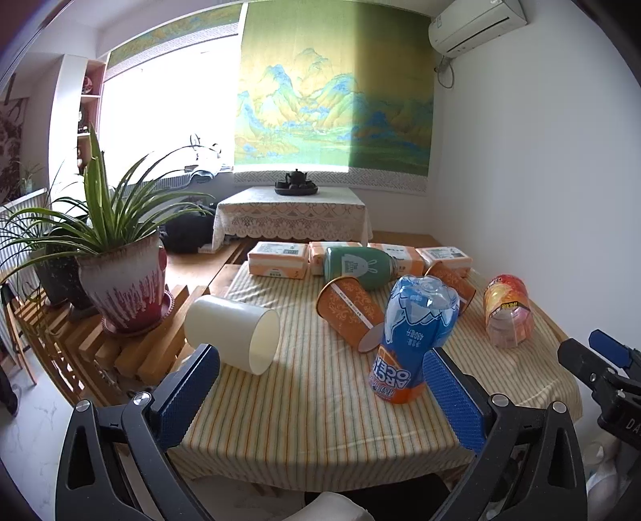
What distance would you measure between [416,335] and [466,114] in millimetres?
1689

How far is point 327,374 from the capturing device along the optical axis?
264 millimetres

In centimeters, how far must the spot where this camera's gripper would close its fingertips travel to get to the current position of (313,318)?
23.1

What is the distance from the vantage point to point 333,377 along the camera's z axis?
0.261 m

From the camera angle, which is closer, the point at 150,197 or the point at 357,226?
the point at 150,197

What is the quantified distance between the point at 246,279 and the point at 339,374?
0.878 ft

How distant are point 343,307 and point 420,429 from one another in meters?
0.168

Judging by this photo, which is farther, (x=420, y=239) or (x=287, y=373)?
(x=420, y=239)

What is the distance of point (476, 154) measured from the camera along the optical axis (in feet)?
3.799

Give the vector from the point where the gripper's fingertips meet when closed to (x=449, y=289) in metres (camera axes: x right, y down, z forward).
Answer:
(0.113, -0.020, 0.068)

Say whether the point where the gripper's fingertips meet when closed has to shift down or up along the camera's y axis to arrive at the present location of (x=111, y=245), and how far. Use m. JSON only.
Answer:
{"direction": "up", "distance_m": 0.076}

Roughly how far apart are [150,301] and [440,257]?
542 mm

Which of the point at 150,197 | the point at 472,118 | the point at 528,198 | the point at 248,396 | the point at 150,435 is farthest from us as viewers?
the point at 472,118

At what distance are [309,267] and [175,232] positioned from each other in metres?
1.171

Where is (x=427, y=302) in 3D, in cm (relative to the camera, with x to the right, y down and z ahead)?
(8.4, 2.3, 18.3)

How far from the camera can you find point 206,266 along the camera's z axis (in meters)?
1.171

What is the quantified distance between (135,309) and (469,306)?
0.562 meters

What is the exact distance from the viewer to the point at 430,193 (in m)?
1.728

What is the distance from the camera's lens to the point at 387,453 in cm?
17.4

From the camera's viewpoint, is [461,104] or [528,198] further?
[461,104]

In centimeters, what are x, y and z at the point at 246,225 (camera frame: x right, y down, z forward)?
(-36.7, -23.0, 113.0)

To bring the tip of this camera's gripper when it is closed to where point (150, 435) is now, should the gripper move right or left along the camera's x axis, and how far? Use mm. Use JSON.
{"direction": "left", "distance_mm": 47}

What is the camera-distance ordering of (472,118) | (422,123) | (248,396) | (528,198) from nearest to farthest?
(248,396)
(528,198)
(472,118)
(422,123)

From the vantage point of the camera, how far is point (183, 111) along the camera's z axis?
5.814 feet

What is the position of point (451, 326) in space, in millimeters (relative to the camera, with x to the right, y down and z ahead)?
(110, 46, 187)

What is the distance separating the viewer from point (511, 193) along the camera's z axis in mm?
915

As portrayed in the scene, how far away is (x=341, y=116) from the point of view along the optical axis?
1.477m
